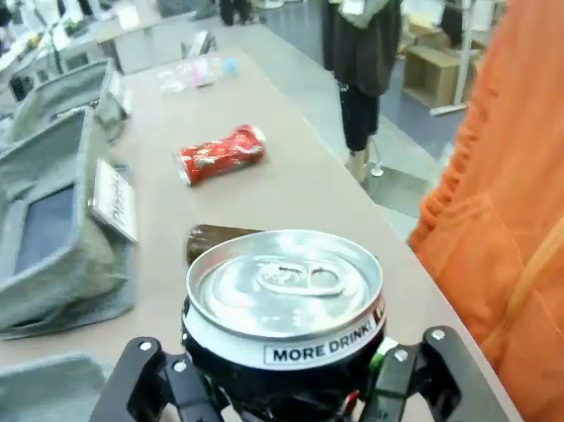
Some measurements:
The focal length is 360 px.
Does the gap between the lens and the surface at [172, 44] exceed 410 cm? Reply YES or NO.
NO

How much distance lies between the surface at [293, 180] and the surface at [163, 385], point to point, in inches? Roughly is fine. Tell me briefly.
The surface at [293, 180] and the surface at [163, 385] are 16 in apart.

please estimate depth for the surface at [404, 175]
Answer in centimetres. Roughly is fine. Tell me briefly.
The depth of the surface at [404, 175] is 179 cm.

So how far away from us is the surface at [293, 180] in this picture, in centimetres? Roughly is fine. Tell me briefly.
The distance between the lens and the surface at [293, 180] is 49 cm.

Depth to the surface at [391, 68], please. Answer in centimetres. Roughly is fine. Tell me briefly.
From where the picture was taken, the surface at [391, 68] is about 127 cm away.

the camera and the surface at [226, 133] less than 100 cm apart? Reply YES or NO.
YES

